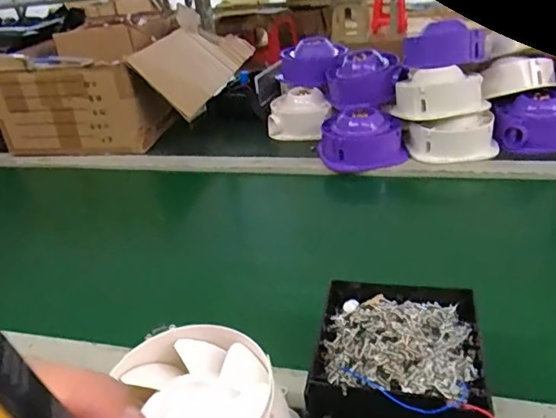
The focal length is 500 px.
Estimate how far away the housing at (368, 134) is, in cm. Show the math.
Opposite edges: (317, 150), (406, 150)
Real span ≈ 14.8 cm
Span in pixels = 406 - 317 = 89 px
Depth = focal length · real span / span in pixels = 500 · 14.8 / 89 = 83.1 cm
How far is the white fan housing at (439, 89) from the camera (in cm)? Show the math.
Opposite edges: (390, 114), (489, 102)
Real span ≈ 15.7 cm
Span in pixels = √((489 - 390)² + (114 - 102)²) = 100 px
Depth = focal length · real span / span in pixels = 500 · 15.7 / 100 = 78.5 cm
